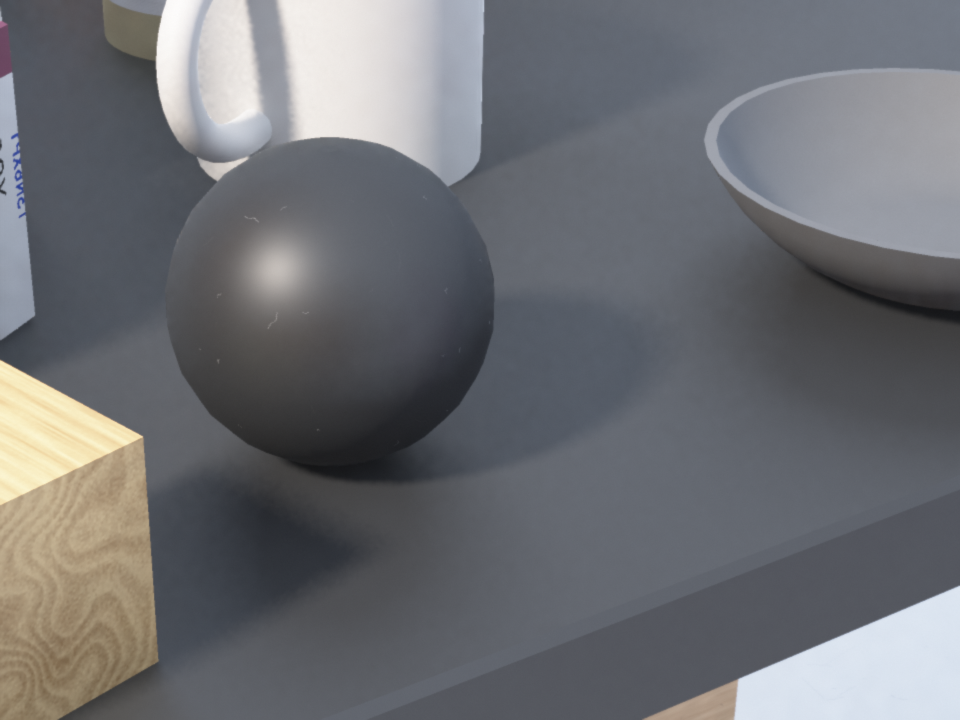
Input: Estimate the real-world distance between pixel (596, 362) and the ball at (330, 301).
(1) 3 in
(2) 4 in
Output: 2
Input: I wonder if pixel (48, 691) is further away from the camera than pixel (290, 144).
(1) No
(2) Yes
Output: 1
Input: Would you say pixel (60, 563) is behind pixel (181, 289), depth-wise, from the camera's view?
(1) No
(2) Yes
Output: 1
Input: I need to know which is nearer the camera, pixel (131, 583) or pixel (510, 519).
(1) pixel (131, 583)
(2) pixel (510, 519)
Output: 1
Input: What distance is the ball at (330, 301) from the camera at?
(1) 5 in
(2) 15 in
(3) 8 in
(4) 3 in
Output: 2
Input: Tell me how far into the scene pixel (596, 362) sits, measured from the camera.
(1) 9 in
(2) 37 in
(3) 18 in
Output: 3
